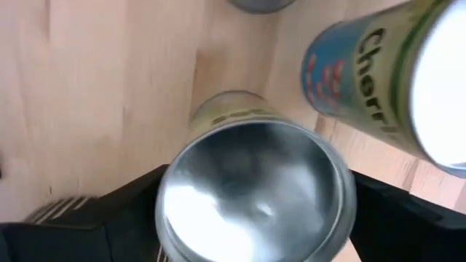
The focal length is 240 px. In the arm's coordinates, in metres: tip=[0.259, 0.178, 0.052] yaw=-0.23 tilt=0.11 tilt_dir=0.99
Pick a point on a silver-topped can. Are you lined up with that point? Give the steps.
Silver-topped can: at (254, 193)
Spot straight below the gripper: (254, 173)
Offset right in the picture: about -0.003 m
Offset up in the picture: about 0.002 m
Picture right, in the arm's axes = (cos(yaw), sin(yaw)) = (cos(-0.23), sin(-0.23)) = (0.974, -0.228)
Picture up, in the arm's axes = (-sin(yaw), cos(yaw)) = (0.228, 0.974)
Move = offset right * picture right + offset up * picture up = -0.003 * (0.974, -0.228) + 0.002 * (0.228, 0.974) = (-0.002, 0.003) m
New position = tip + move = (0.259, 0.178) + (-0.002, 0.003) = (0.257, 0.181) m
Distance to move = sqrt((-0.002)^2 + 0.003^2) = 0.004 m
Lined up (within 0.02 m)? 0.004 < 0.02, so yes
